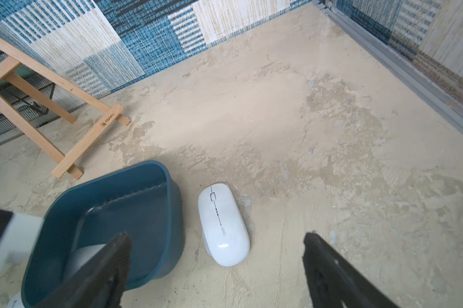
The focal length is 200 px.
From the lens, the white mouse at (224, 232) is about 0.27 m away.
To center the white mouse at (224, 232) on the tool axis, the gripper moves 0.01 m right and 0.14 m down.
